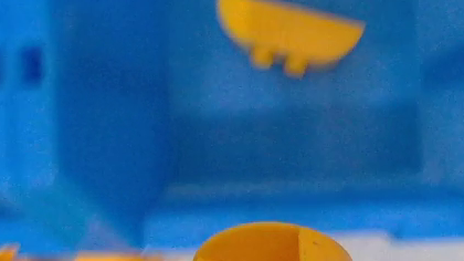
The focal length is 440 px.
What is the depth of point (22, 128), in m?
0.112
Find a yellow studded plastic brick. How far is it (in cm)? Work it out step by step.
Position in the image: (272, 28)
Endpoints: (221, 21), (346, 54)
Apparent size = sqrt((346 - 221)^2 + (54 - 21)^2) = 129 px
Physical size: about 5.4 cm
Depth = focal length * physical size / apparent size = 440 * 5.4 / 129 = 18.4 cm
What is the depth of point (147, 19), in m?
0.195
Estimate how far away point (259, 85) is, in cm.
21.6
